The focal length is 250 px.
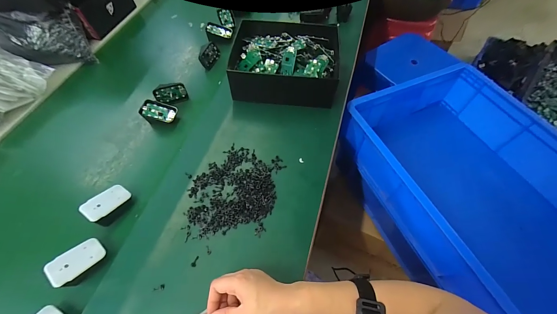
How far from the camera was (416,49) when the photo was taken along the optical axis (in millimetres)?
874

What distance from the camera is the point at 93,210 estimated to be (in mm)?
397

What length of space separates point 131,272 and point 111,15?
0.672 meters

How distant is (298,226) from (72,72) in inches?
25.67

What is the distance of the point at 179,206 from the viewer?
17.27 inches

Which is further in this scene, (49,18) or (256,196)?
(49,18)

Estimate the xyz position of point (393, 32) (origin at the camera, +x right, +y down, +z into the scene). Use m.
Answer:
(0.543, -0.588, 1.160)

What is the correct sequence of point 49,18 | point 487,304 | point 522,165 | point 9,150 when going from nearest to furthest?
point 487,304 < point 9,150 < point 49,18 < point 522,165

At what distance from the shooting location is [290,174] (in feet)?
1.553

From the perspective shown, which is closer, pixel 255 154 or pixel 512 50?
pixel 255 154

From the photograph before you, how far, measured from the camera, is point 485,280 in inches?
15.91

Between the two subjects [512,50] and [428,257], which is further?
[512,50]

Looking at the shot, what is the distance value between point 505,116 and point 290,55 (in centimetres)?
55.7

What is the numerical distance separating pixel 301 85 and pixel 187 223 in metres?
0.360

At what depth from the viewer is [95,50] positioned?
2.093 feet

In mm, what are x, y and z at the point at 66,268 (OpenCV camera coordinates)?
(-310, 163, 359)

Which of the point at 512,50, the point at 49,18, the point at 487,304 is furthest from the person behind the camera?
the point at 512,50

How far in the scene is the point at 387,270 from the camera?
3.218ft

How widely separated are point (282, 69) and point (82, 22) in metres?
0.527

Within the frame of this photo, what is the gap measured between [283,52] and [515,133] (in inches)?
23.82

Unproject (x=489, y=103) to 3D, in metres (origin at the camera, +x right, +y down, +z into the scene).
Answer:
(0.543, -0.139, 0.632)

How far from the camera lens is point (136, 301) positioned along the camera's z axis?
1.196 feet

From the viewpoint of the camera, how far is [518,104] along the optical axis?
575 millimetres
